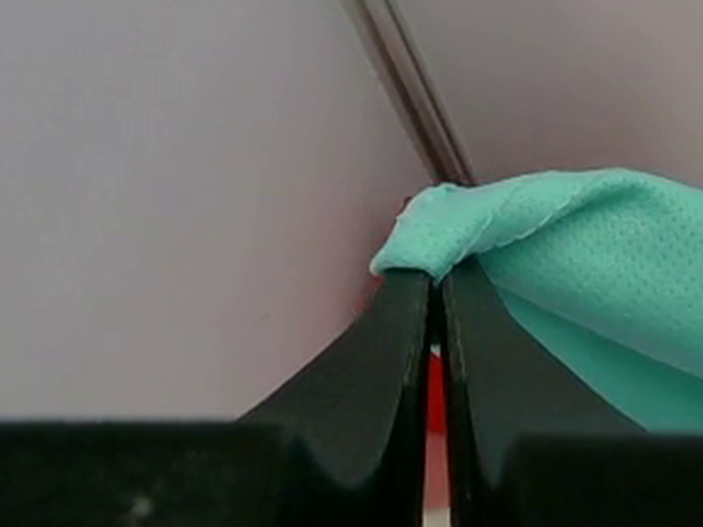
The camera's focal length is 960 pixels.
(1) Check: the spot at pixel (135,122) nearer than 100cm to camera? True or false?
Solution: True.
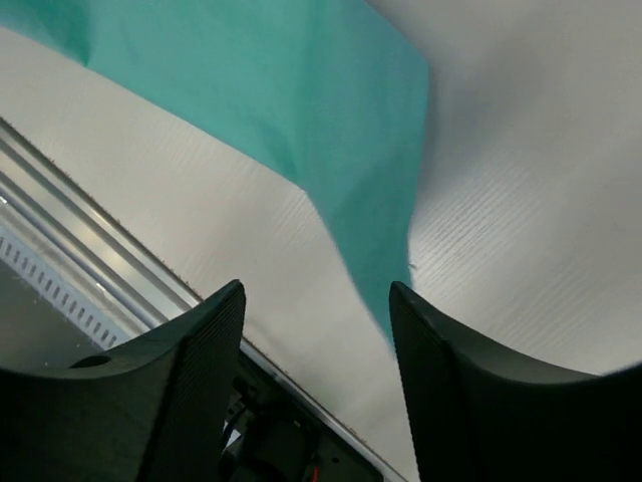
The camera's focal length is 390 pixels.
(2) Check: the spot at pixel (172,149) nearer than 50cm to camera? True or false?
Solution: True.
